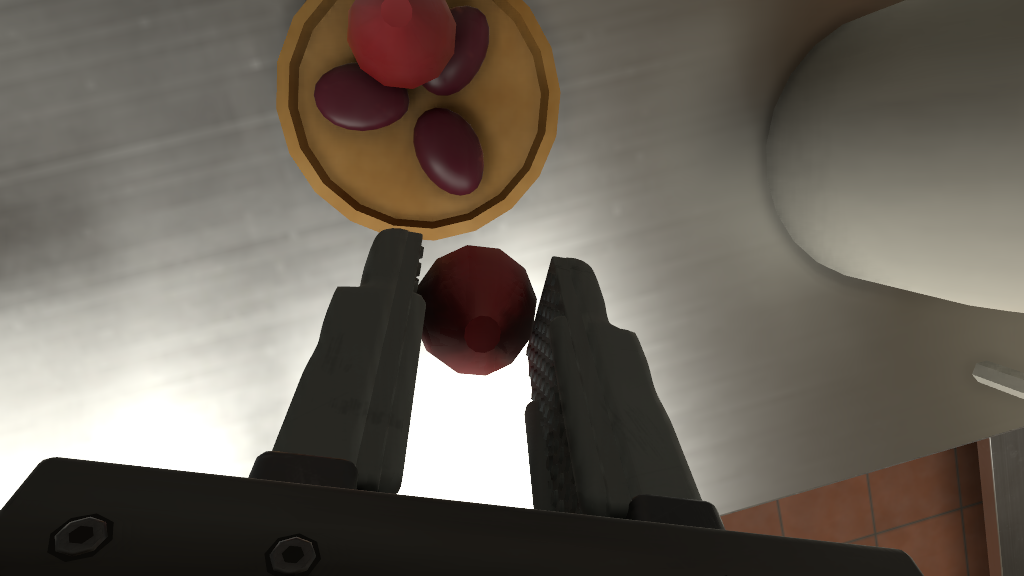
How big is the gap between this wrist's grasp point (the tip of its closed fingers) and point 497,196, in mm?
60

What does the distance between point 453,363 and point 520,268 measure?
0.092ft

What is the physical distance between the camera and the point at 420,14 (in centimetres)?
16.3

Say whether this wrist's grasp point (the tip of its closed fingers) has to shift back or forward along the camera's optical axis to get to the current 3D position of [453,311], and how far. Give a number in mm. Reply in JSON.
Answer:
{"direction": "back", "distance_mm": 21}

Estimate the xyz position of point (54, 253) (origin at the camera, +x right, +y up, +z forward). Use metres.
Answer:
(-0.153, 0.012, 0.209)

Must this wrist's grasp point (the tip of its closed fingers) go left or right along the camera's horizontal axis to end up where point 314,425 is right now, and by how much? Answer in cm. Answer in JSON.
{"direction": "left", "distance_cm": 1.8}

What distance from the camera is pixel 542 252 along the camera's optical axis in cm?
22.8

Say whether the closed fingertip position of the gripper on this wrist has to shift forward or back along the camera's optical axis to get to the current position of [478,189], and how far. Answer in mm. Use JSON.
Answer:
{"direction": "forward", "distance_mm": 51}

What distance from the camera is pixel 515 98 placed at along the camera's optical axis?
200mm

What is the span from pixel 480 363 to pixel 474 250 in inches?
1.08

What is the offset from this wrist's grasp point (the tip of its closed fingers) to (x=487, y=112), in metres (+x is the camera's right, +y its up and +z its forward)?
(0.001, 0.057, 0.047)

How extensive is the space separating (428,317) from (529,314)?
0.022m

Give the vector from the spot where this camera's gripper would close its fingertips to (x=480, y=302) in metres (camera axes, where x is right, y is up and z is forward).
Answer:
(0.002, -0.002, -0.022)

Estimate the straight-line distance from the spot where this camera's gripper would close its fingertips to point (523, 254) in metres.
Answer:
0.077

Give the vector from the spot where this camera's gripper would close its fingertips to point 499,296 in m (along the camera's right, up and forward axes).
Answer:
(0.006, 0.000, -0.020)

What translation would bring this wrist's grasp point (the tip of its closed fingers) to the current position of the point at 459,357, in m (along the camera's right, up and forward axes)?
(-0.003, -0.014, -0.018)

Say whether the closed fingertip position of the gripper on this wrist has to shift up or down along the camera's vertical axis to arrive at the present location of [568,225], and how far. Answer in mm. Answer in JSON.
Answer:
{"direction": "up", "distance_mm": 24}

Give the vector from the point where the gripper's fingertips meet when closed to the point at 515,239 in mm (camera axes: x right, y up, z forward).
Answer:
(10, 19, 73)

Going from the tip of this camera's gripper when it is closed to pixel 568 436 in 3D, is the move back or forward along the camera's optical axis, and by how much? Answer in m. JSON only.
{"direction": "back", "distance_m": 0.054}

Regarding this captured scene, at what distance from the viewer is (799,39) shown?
0.226 meters
